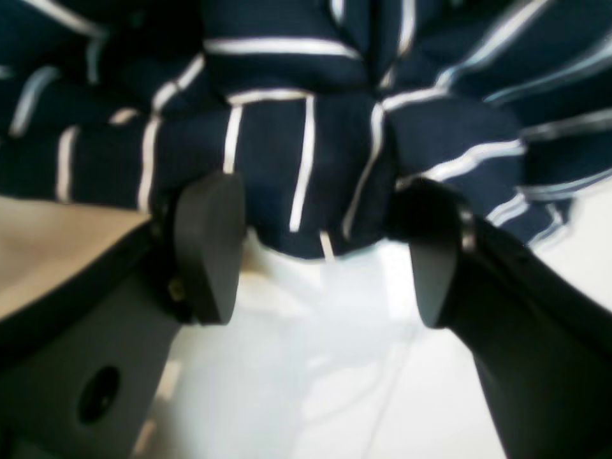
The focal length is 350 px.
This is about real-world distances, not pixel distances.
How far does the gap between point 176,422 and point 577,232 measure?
0.777 feet

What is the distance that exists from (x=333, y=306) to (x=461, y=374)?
0.088 m

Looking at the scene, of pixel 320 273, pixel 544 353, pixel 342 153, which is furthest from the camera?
pixel 320 273

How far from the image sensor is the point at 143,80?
0.128m

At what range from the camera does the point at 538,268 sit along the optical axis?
0.226 feet

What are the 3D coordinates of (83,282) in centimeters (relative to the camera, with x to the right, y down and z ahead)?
(-4.4, 1.0, 7.1)

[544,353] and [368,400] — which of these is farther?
[368,400]

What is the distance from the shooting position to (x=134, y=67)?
4.97 inches

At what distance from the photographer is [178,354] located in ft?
0.581

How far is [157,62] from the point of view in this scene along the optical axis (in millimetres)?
126

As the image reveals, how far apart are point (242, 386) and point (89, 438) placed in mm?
129

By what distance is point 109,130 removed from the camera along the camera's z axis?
0.126m

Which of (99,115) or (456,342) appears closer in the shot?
(99,115)

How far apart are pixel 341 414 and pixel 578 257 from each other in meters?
0.158

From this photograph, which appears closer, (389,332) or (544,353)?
(544,353)

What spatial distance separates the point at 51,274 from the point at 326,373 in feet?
0.462

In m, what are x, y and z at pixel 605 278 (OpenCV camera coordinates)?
(0.172, 0.028, 0.192)

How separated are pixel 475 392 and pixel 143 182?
207 millimetres

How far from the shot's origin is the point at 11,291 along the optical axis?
16.2 centimetres

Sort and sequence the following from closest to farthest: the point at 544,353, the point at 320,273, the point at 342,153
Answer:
1. the point at 544,353
2. the point at 342,153
3. the point at 320,273

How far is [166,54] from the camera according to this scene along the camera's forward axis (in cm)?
12.5

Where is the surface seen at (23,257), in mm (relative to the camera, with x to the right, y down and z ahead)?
(-125, 12, 159)

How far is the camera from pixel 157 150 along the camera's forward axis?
0.124 meters
